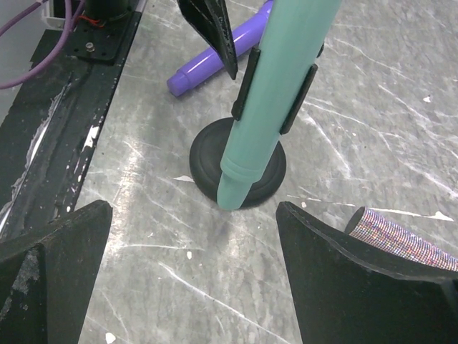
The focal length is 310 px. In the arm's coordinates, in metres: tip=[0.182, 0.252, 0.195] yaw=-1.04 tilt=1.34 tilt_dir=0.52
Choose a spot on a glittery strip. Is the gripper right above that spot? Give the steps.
Glittery strip: pixel (377, 231)
Spot straight below the gripper: (188, 273)
Gap right in the picture ≈ 0.188 m
Gap up in the picture ≈ 0.037 m
Picture right, in the arm's axes = (cos(yaw), sin(yaw)) = (cos(-1.04), sin(-1.04)) = (0.506, -0.862)
Picture up, in the arm's axes = (-sin(yaw), cos(yaw)) = (0.862, 0.506)
Move = gap right * picture right + gap up * picture up = 0.188 * (0.506, -0.862) + 0.037 * (0.862, 0.506) = (0.127, -0.143) m
Goal = tip + move = (0.182, 0.252) + (0.127, -0.143) = (0.309, 0.109) m
Distance to move = sqrt(0.127^2 + (-0.143)^2) = 0.191 m
Lined up (within 0.02 m)? 0.191 >= 0.02, so no
